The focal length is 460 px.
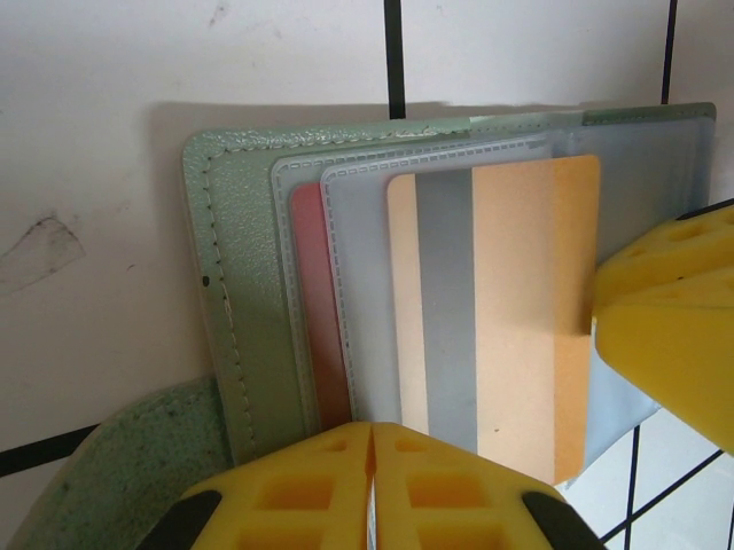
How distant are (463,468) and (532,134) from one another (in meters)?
0.071

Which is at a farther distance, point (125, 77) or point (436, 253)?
point (436, 253)

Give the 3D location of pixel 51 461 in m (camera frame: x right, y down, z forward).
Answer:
(-0.049, 0.029, 0.070)

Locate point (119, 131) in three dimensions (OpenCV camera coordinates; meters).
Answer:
(-0.036, -0.022, 0.067)

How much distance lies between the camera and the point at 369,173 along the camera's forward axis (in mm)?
83

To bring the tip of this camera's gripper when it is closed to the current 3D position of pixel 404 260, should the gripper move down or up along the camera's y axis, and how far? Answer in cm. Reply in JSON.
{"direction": "up", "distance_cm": 3.7}

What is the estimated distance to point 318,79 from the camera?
3.18 inches

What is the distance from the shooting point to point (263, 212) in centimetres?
7.6

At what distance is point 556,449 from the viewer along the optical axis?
119 mm

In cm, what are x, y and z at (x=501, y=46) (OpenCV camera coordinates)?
(3.1, -5.2, 10.1)

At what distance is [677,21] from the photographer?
133 millimetres

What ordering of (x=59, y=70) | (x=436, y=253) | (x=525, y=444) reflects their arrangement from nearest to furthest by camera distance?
1. (x=59, y=70)
2. (x=436, y=253)
3. (x=525, y=444)

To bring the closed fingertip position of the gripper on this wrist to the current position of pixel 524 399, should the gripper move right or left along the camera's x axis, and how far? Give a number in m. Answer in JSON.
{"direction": "right", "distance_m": 0.038}

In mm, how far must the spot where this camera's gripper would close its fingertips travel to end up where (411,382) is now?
15

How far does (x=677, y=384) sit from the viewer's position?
9.2cm

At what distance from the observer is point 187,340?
3.02 inches

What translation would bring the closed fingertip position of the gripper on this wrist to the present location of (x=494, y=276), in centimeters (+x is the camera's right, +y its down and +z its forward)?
(2.7, -3.4, 0.4)

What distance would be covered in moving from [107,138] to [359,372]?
5.8 cm

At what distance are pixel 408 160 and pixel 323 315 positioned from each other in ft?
0.110

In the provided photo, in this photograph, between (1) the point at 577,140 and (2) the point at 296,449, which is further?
(1) the point at 577,140

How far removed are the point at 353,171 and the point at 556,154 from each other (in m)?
0.051

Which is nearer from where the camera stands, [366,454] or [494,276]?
[366,454]

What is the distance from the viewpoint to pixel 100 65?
0.064m

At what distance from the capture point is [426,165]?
8.8 cm

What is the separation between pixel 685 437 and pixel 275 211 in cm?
20.0

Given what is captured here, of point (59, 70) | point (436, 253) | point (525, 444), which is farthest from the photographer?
point (525, 444)
